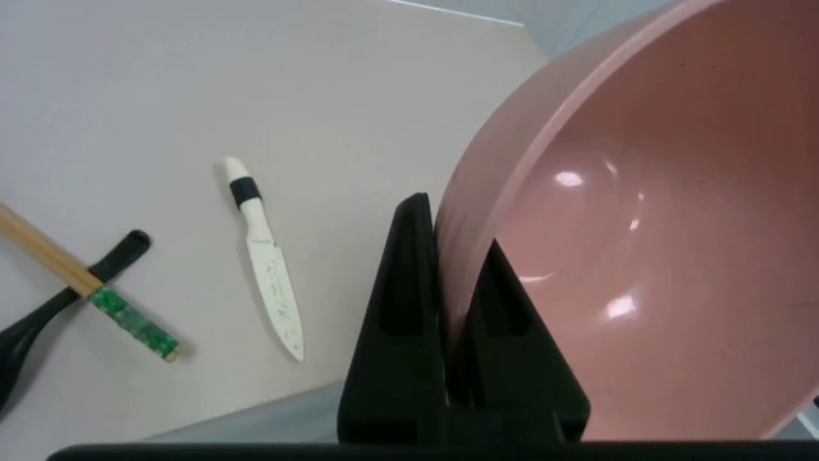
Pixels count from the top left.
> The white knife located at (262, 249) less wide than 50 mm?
yes
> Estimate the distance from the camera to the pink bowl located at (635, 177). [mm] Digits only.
158
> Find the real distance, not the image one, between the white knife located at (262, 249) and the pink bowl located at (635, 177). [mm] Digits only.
300
